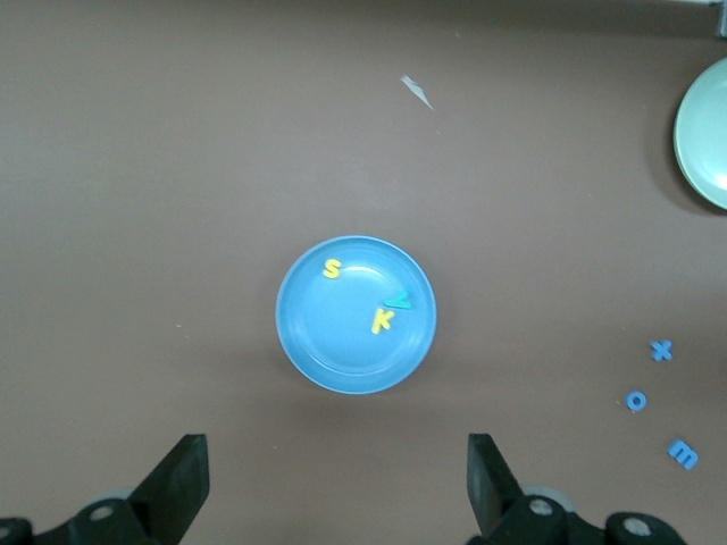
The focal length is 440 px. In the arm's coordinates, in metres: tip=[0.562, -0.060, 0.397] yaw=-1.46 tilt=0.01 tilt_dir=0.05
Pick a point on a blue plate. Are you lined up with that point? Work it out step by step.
Blue plate: at (357, 305)
Where the gripper would land: (359, 303)
Error right in the picture ≈ -0.002 m
Error up in the picture ≈ -0.004 m
Picture right, in the arm's axes = (cos(yaw), sin(yaw)) = (cos(-1.46), sin(-1.46)) = (0.111, -0.994)
Picture up, in the arm's axes = (-sin(yaw), cos(yaw)) = (0.994, 0.111)
Move = error right × picture right + error up × picture up = -0.002 × (0.111, -0.994) + (-0.004) × (0.994, 0.111) = (-0.004, 0.002) m
Target = tip + move = (0.562, -0.060) + (-0.004, 0.002) = (0.558, -0.058) m
Length of the move = √((-0.004)² + 0.002²) = 0.004 m
Lined up (within 0.02 m)? 0.004 < 0.02, so yes
